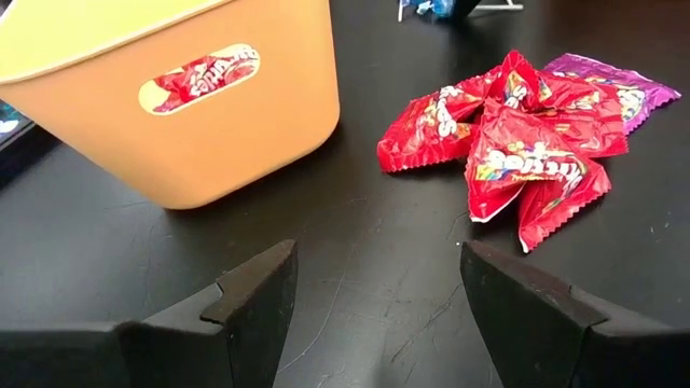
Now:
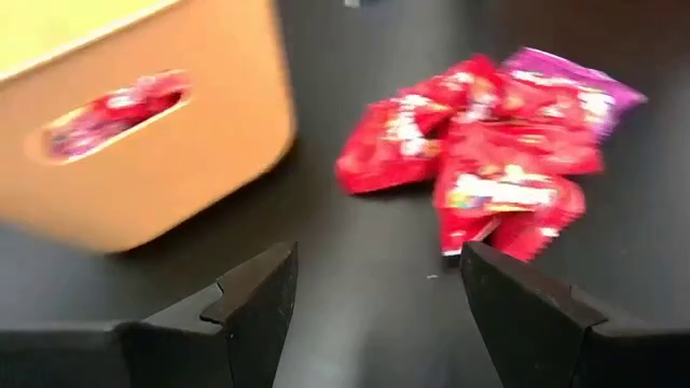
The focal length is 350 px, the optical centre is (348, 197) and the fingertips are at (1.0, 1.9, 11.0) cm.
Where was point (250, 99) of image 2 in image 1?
[307, 78]
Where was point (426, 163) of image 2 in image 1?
[459, 144]
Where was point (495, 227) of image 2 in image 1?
[520, 197]
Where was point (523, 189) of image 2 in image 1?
[548, 163]
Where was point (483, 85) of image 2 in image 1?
[517, 80]
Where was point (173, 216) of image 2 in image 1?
[234, 180]
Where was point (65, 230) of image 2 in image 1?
[148, 179]
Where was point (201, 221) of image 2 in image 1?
[256, 188]
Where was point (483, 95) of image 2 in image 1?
[517, 89]
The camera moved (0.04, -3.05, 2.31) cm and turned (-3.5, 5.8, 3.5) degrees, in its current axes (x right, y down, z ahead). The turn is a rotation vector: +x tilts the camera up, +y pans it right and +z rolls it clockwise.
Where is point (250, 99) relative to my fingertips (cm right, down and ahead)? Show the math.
In image 1: (307, 78)
Lens distortion: small
With the camera's turn undone = (307, 78) rotated by (3.5, -5.8, -3.5) degrees = (261, 55)
Disparity in y = 55 - 99 = -44 px
Pixels from centre = 55 - 197 = -142 px
Depth = (focal length * move down - pixels from centre * move ahead) / disparity = (350 * (-3.05) - (-142) * 2.31) / (-44) = (-1067.5 - (-328.02)) / (-44) = -739.48 / (-44) = 16.8 cm
Right of the camera = (x - centre x) * depth / focal length = (250 - 348) * 16.8 / 350 = -4.7 cm
Down from the camera = (y - centre y) * depth / focal length = (99 - 197) * 16.8 / 350 = -4.7 cm
From the fingertips = (right, down, depth) - fingertips = (-4.7, -4.7, 16.8) - (1.0, 1.9, 11.0) = (-5.7, -6.6, 5.8) cm
Would closing now pinch that exact spot? no
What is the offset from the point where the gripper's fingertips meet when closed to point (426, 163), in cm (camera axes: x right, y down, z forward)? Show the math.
In image 1: (459, 144)
Lens distortion: small
With the camera's turn undone = (459, 144) rotated by (3.5, -5.8, -3.5) degrees = (418, 118)
Disparity in y = 118 - 163 = -45 px
Pixels from centre = 118 - 197 = -79 px
Depth = (focal length * move down - pixels from centre * move ahead) / disparity = (350 * (-3.05) - (-79) * 2.31) / (-45) = (-1067.5 - (-182.49)) / (-45) = -885.01 / (-45) = 19.7 cm
Right of the camera = (x - centre x) * depth / focal length = (426 - 348) * 19.7 / 350 = 4.4 cm
Down from the camera = (y - centre y) * depth / focal length = (163 - 197) * 19.7 / 350 = -1.9 cm
From the fingertips = (right, down, depth) - fingertips = (4.4, -1.9, 19.7) - (1.0, 1.9, 11.0) = (3.4, -3.8, 8.7) cm
Would closing now pinch that exact spot? no
